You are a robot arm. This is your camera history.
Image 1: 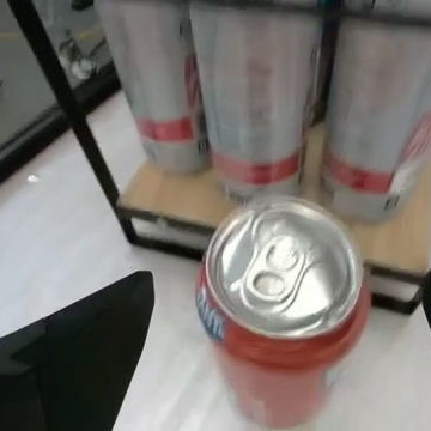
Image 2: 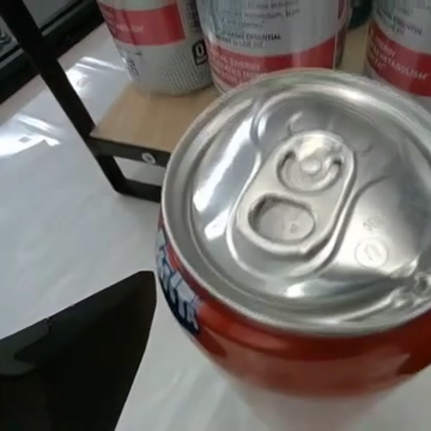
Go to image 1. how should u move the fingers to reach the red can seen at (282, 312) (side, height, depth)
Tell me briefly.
0 mm to the left, 13 mm down and 7 mm forward.
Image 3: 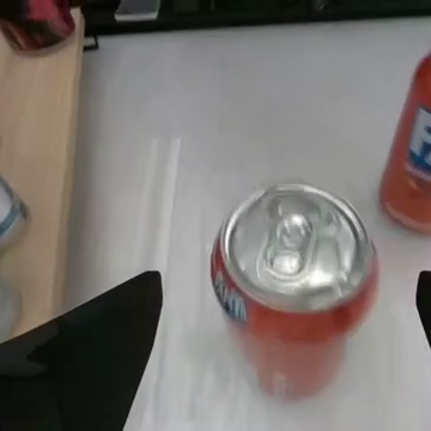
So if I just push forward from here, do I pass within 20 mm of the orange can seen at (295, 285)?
yes
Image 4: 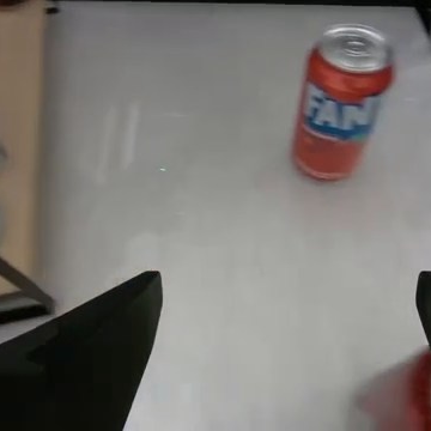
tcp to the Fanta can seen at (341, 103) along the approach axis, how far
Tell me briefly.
About 190 mm, forward only.
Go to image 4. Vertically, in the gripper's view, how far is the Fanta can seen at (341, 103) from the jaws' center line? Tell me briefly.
Just 39 mm up.
